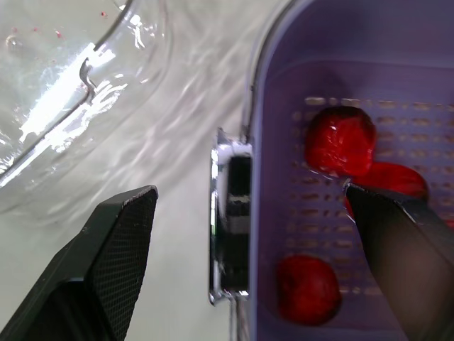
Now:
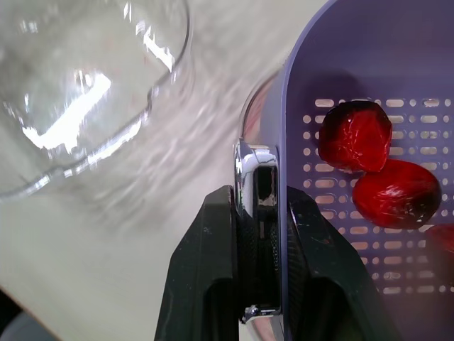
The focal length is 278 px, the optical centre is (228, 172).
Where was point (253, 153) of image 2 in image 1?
moved
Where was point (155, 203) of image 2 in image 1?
hidden
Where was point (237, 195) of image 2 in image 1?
on the gripper
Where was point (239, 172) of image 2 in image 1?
moved
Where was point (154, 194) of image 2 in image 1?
hidden
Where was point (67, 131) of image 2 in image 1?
out of view
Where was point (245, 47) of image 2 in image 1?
out of view
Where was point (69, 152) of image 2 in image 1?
out of view
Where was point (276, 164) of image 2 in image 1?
moved
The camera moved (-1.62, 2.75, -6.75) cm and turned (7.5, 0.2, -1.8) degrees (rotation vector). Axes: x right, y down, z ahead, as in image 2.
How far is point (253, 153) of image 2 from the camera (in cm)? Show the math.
In image 1: it moved, so can't triangulate
Estimated depth ≈ 7.1 cm
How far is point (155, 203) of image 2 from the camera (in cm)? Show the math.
In image 1: hidden, so can't triangulate
Estimated depth ≈ 20.9 cm
